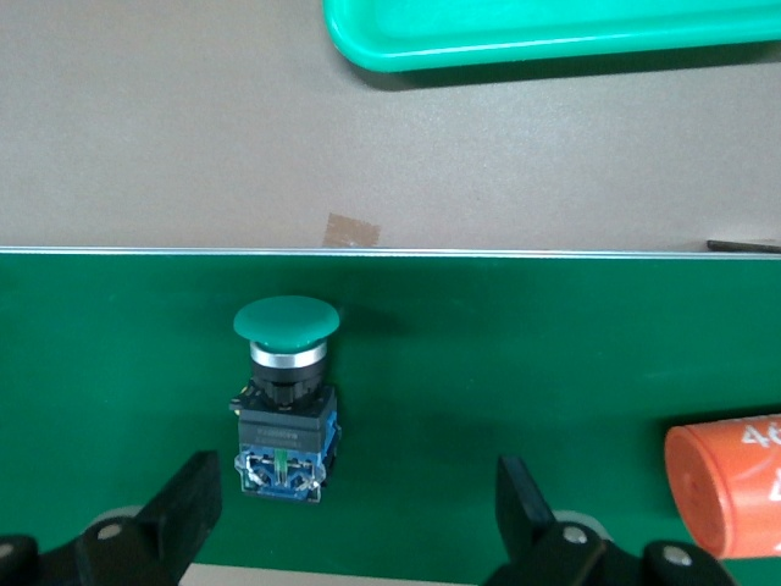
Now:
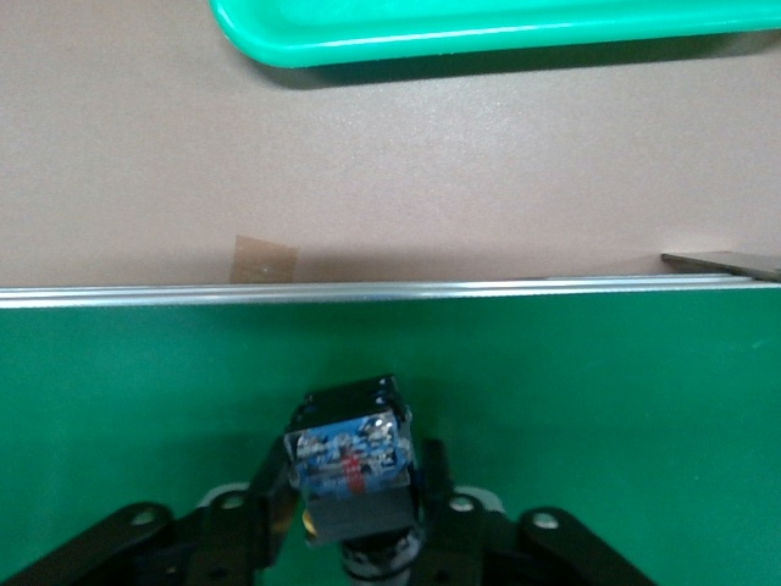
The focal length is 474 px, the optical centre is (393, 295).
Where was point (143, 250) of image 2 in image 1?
[251, 224]
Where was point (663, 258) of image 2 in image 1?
[708, 244]
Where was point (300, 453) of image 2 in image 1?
moved
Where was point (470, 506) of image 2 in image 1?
on the gripper
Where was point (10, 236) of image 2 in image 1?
[146, 209]
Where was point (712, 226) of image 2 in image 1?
[756, 216]
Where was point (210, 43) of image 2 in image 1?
[318, 52]
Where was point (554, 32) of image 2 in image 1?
[613, 42]
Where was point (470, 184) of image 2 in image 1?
[533, 174]
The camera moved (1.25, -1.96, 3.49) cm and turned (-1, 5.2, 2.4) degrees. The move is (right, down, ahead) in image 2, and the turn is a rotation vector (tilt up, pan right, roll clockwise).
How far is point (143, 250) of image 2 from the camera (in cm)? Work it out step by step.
Same point in image 1: (251, 224)
Lens distortion: small
Without the rotation = (251, 224) rotated by (1, -5.2, -2.4) degrees = (199, 220)
Parallax in x = 199 - 143 = 56 px
Pixels from centre = 199 - 393 = -194 px
Depth = (focal length * move right - pixels from centre * move ahead) / parallax = (474 * 1.25 - (-194) * 3.49) / 56 = (592.5 - (-677.06)) / 56 = 1269.56 / 56 = 22.7 cm
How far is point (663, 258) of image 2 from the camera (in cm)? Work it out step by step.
Same point in image 1: (708, 244)
Lens distortion: small
Without the rotation = (708, 244) rotated by (1, -5.2, -2.4) degrees = (648, 227)
Parallax in y = 227 - 258 = -31 px
Pixels from centre = 227 - 295 = -68 px
Depth = (focal length * move down - pixels from centre * move ahead) / parallax = (474 * (-1.96) - (-68) * 3.49) / (-31) = (-929.04 - (-237.32)) / (-31) = -691.72 / (-31) = 22.3 cm
